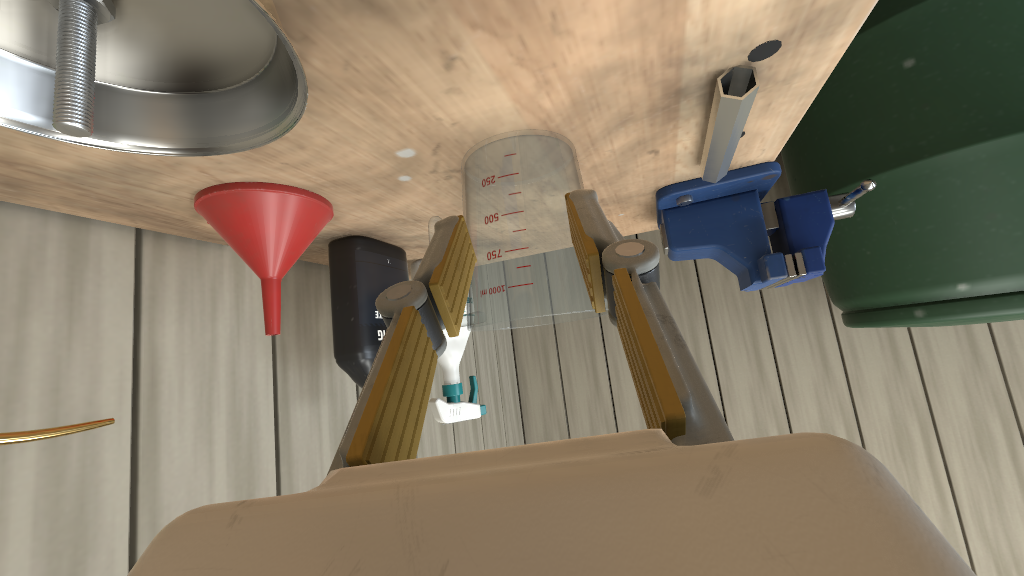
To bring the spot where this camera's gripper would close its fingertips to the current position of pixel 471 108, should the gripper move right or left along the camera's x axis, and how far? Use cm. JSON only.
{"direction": "left", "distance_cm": 3.1}

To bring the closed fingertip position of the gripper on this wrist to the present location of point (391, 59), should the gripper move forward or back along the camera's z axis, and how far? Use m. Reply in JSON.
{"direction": "forward", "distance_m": 0.053}

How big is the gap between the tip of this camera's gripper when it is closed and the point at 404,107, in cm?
15.9

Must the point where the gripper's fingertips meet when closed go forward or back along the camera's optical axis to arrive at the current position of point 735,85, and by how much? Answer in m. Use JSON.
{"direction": "forward", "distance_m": 0.114}

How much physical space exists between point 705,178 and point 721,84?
0.153m

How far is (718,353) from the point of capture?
3.789 ft

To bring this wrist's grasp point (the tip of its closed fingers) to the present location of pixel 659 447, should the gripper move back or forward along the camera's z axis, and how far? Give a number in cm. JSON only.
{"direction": "back", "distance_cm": 11.7}

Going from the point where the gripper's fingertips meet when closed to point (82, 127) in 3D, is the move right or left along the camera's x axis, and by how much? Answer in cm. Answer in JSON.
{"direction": "left", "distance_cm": 15.4}

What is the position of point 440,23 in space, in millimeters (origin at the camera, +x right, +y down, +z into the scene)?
(-36, -133, 205)

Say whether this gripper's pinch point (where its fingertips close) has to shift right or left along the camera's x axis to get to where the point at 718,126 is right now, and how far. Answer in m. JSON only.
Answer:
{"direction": "right", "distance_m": 0.152}

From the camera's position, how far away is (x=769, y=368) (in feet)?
3.636

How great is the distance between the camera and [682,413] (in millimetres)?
74

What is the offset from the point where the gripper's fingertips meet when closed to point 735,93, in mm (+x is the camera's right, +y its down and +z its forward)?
(159, -123, 123)

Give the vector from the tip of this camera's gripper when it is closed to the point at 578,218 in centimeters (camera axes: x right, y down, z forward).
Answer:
(2.2, -0.9, -1.9)

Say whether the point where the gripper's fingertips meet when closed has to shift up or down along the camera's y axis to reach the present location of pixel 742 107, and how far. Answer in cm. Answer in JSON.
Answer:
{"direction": "up", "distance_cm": 10.5}

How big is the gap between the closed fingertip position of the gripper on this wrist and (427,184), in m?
0.248

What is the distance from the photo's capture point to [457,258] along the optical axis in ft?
0.537

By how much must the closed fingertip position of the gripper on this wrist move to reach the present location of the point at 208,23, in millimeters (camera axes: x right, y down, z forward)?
(-134, -96, 4)
